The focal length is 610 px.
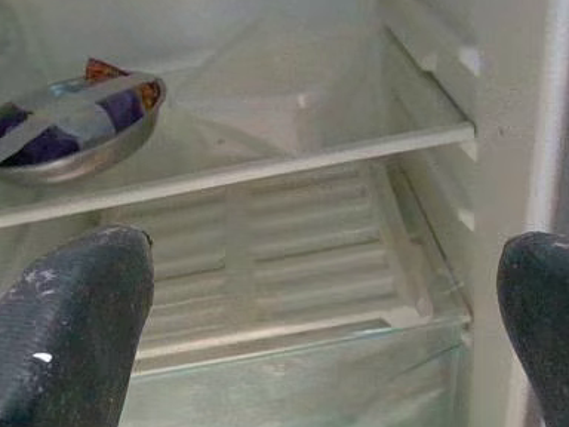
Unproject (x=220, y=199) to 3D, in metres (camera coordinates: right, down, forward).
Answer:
(-0.071, -0.015, 0.672)

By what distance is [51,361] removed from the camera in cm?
6.3

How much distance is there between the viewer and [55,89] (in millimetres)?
527

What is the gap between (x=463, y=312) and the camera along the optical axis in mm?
516

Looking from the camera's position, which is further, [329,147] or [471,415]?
[471,415]

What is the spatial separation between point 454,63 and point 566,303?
1.214 ft

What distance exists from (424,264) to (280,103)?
0.23 meters

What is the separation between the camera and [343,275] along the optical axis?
54.8cm

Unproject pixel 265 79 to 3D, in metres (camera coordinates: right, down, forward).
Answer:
(-0.013, -0.096, 0.435)

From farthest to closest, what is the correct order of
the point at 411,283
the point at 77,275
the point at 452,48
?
the point at 411,283 > the point at 452,48 > the point at 77,275

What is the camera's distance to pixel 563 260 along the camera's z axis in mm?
85

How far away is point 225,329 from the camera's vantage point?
520 millimetres

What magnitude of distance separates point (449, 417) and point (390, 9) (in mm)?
417

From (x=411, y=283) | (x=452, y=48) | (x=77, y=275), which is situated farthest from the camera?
(x=411, y=283)

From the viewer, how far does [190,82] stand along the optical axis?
44.9 centimetres

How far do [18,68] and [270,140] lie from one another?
0.30 meters

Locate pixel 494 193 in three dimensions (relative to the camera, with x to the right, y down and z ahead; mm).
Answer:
(139, -13, 395)

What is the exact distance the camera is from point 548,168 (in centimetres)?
31.6

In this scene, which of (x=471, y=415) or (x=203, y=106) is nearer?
(x=203, y=106)

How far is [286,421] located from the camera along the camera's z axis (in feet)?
2.00

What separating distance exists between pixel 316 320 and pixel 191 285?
0.434 feet

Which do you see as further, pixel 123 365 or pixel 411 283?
pixel 411 283

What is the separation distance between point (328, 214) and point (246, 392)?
0.20 metres
